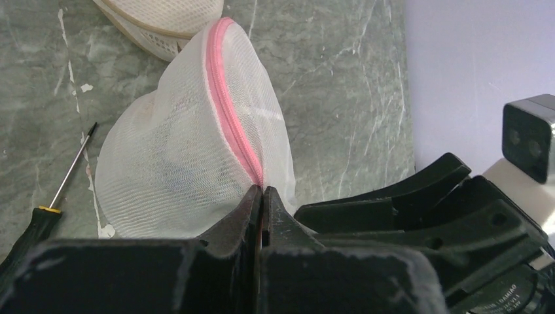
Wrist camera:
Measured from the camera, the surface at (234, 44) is 17.3 cm away.
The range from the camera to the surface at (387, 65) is 54.8 cm.
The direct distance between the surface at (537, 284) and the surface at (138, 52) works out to 34.3 cm.
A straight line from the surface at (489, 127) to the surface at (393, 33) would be 26.8 cm long.
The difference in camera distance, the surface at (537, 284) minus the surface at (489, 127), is -39.5 cm.
